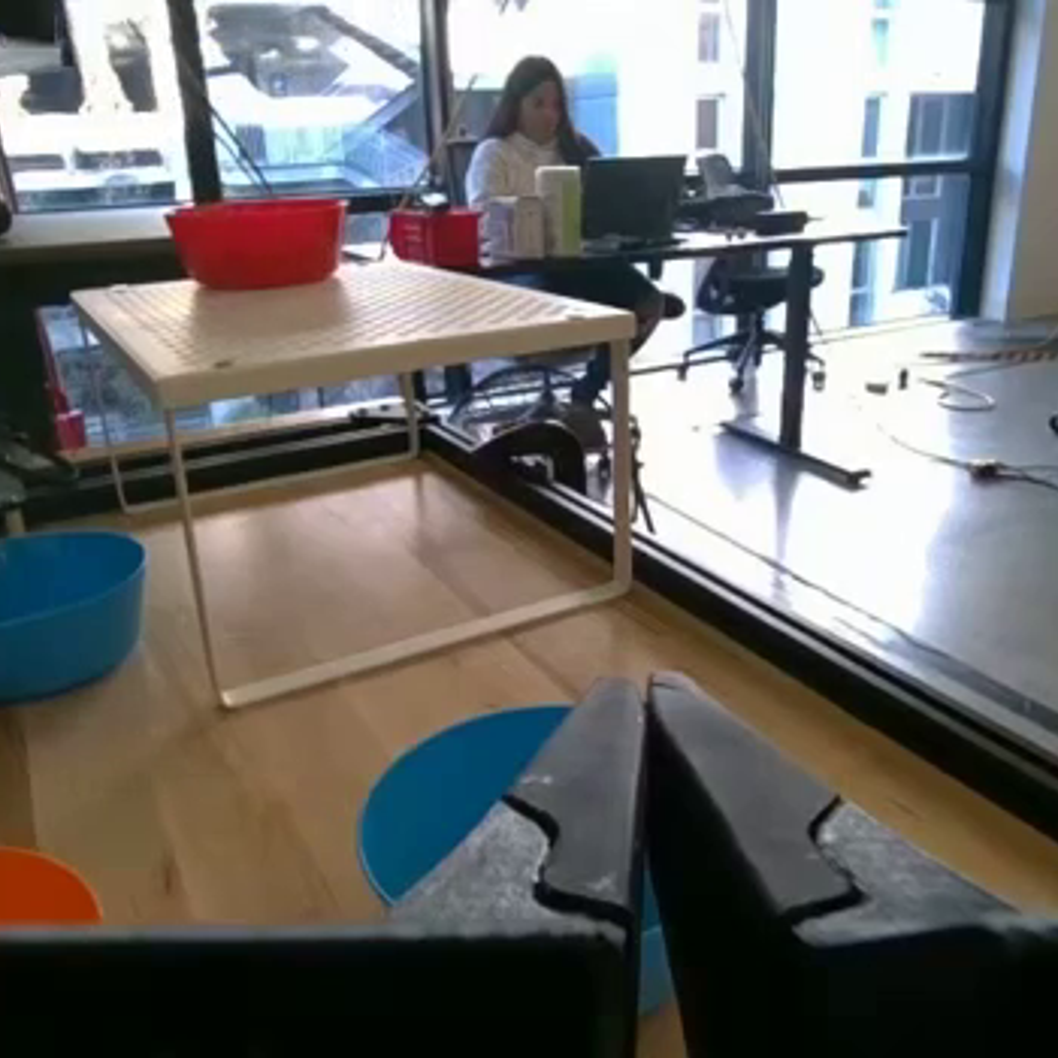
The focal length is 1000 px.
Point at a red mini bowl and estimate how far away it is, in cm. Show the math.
Pixel: (252, 243)
Edges: (176, 244), (340, 244)
Size in the image = 340 - 176 = 164 px
Physical size: about 10.3 cm
Depth = focal length * physical size / size in the image = 1000 * 10.3 / 164 = 62.8 cm
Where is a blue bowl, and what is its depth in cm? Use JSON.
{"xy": [448, 781], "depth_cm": 33.3}
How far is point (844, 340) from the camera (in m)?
4.554
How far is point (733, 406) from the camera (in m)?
3.692
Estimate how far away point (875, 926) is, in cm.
5.8
